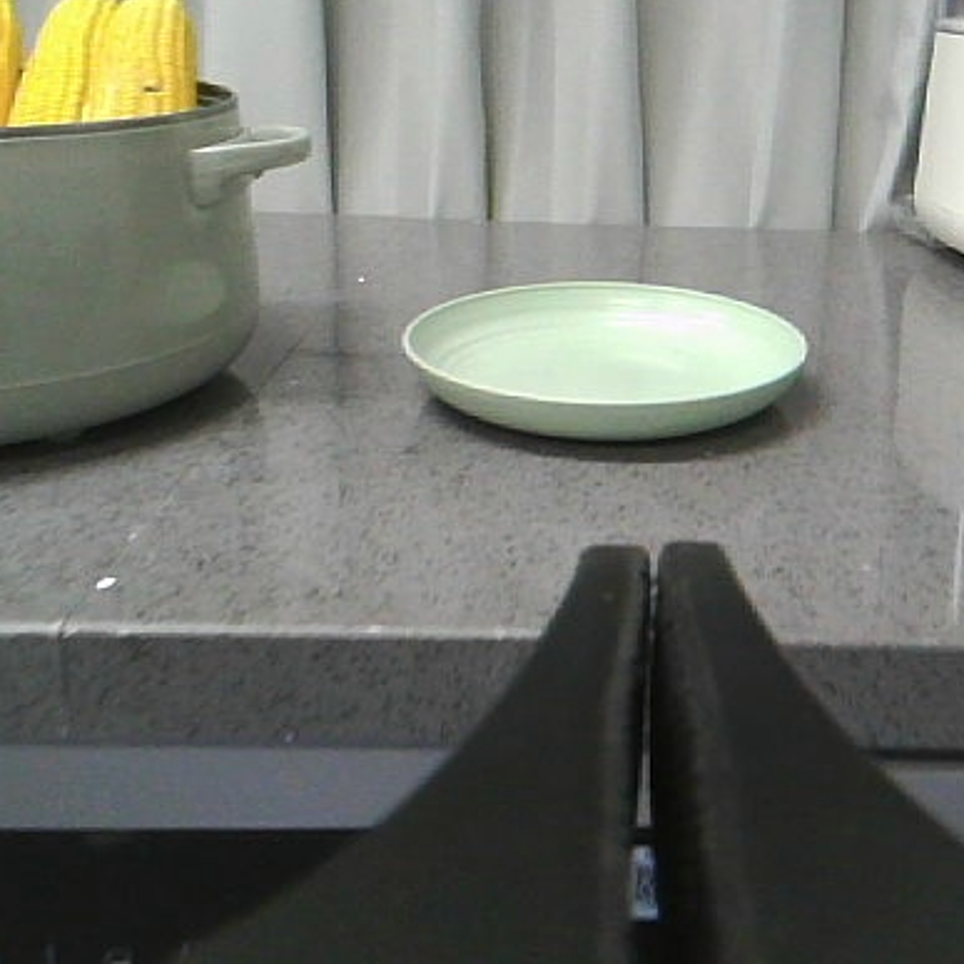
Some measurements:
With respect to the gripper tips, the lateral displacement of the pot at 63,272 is 9 inches left.
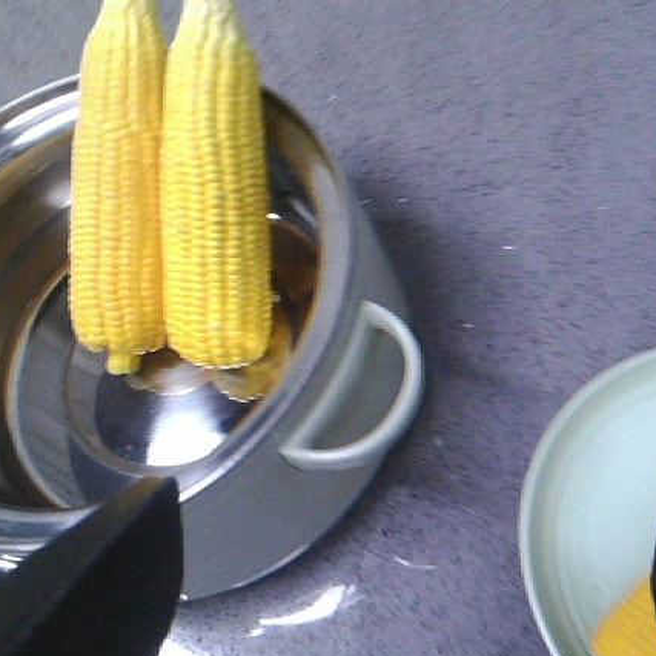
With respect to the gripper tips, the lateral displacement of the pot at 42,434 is 8 inches left.
